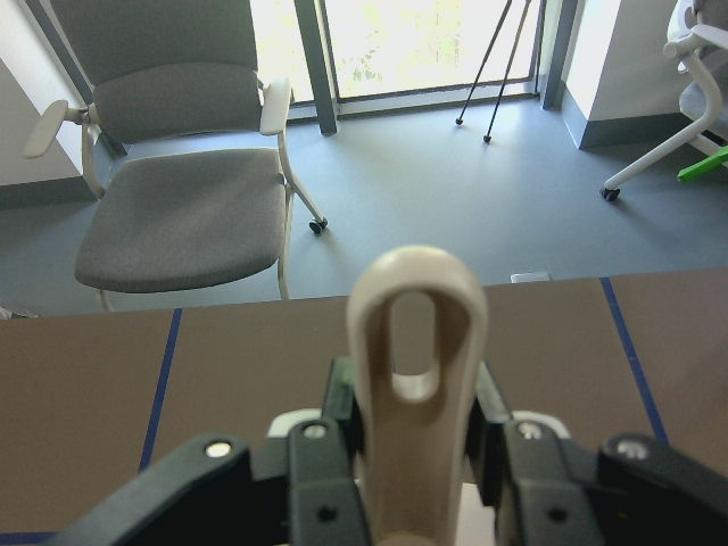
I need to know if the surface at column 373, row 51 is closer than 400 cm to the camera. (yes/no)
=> Yes.
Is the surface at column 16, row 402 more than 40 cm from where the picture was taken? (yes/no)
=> Yes.
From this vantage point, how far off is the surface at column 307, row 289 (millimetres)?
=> 1498 mm.
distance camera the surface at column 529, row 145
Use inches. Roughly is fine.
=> 72 in.
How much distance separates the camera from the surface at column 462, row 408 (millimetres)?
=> 131 mm.
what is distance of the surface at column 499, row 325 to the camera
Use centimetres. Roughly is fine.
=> 56 cm.
